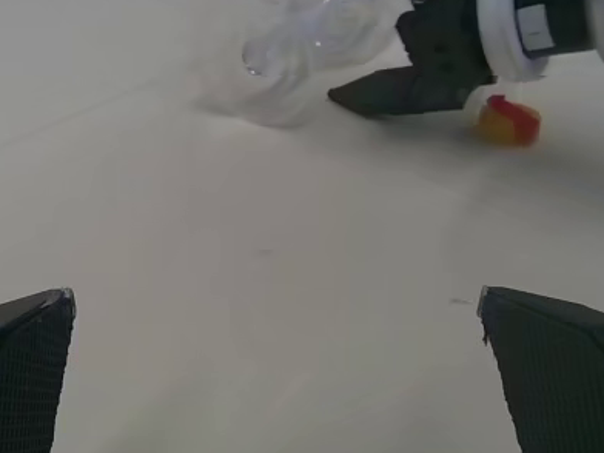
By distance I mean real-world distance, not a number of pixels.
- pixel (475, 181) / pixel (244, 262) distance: 12 cm
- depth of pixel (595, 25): 26 cm
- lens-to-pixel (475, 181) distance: 30 cm
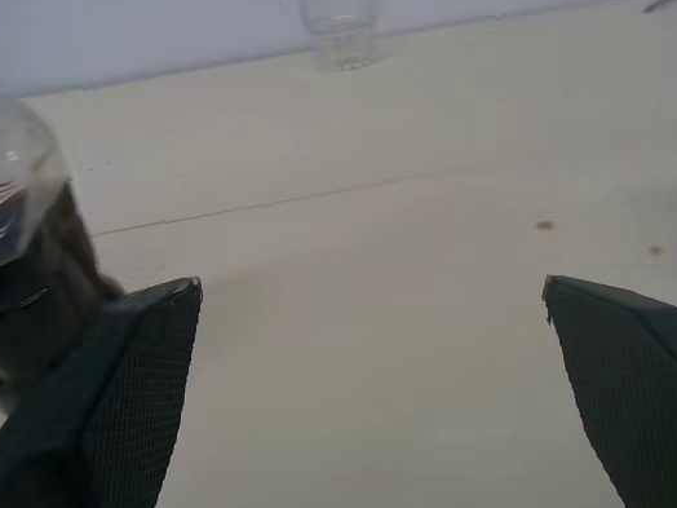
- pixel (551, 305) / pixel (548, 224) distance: 19 cm
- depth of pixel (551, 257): 26 cm
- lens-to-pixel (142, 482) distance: 8 cm
